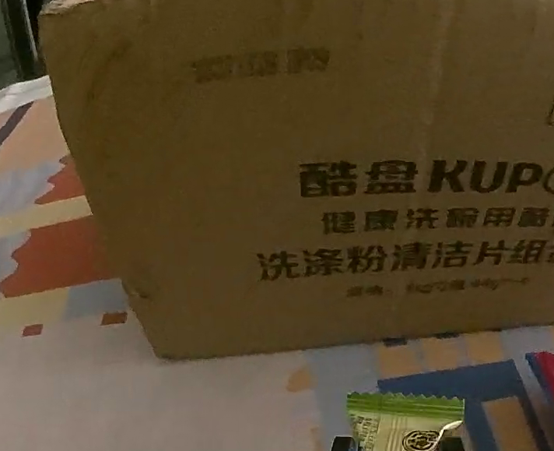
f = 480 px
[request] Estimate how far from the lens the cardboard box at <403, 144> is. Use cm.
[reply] Roughly 12.9 centimetres
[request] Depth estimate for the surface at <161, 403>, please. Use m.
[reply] Roughly 0.186 metres
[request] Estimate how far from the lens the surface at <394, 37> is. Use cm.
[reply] Roughly 10.8 centimetres
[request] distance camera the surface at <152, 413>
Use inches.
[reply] Roughly 7.2 inches
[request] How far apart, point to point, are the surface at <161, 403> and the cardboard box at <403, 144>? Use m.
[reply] Roughly 0.139 metres
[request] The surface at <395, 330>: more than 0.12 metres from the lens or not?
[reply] Yes
